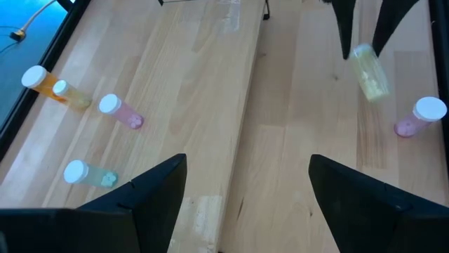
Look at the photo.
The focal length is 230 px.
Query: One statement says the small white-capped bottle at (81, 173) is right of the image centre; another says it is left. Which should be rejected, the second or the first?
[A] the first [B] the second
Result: [A] the first
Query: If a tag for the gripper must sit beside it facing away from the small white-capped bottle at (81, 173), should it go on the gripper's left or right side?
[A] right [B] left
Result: [A] right
